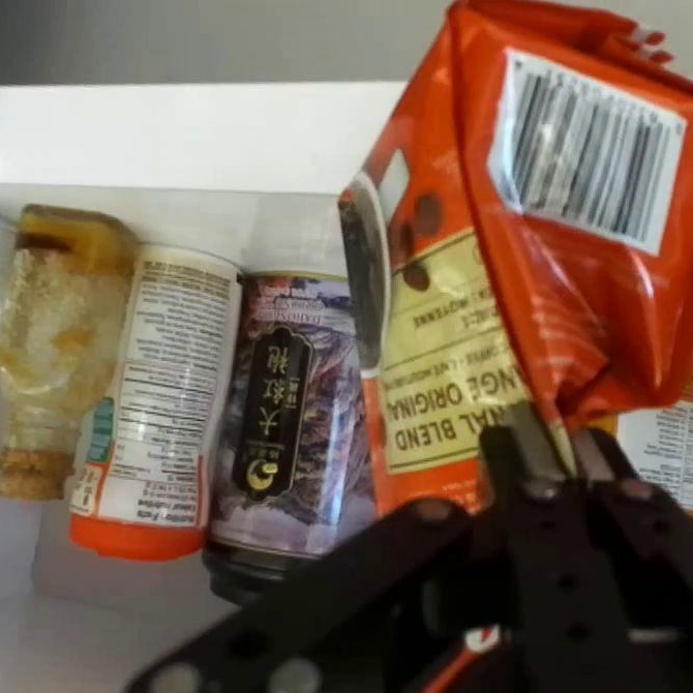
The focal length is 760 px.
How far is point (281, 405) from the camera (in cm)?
36.2
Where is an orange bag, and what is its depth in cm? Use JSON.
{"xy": [538, 200], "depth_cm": 15.0}
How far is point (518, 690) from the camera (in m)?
0.09
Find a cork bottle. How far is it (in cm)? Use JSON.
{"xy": [73, 260], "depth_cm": 31.3}
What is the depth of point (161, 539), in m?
0.34
